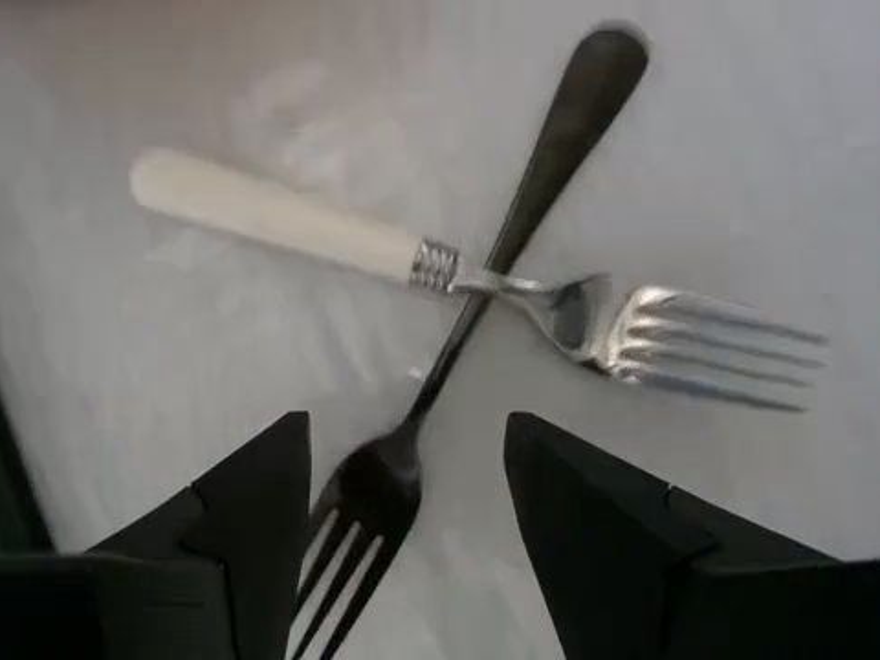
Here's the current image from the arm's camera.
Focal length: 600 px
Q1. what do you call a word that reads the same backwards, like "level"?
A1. a palindrome

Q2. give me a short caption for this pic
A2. two crossed forks below a gripper

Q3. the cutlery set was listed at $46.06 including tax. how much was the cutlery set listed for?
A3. it was listed for $46.06 including tax.

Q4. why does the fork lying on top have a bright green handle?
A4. it's not green, it's off-white

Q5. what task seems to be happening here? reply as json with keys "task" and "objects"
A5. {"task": "possibly picking up cutlery with a gripper", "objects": ["fork", "fork"]}

Q6. Would you say the white-handled fork at (294,219) is less than 10 cm from the gripper's fingertips? Return a boolean.
A6. True

